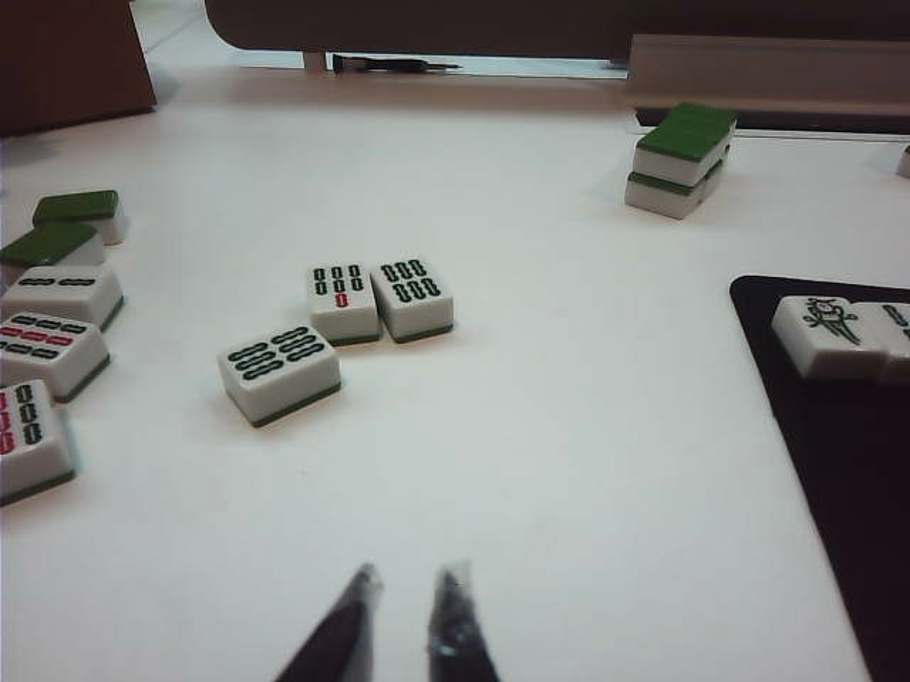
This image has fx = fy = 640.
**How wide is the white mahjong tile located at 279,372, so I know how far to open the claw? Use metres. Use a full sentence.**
To fit around the white mahjong tile located at 279,372, the fingers should spread 0.048 metres.

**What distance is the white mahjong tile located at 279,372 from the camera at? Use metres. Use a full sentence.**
Along the camera's viewing axis, the white mahjong tile located at 279,372 is 0.278 metres out.

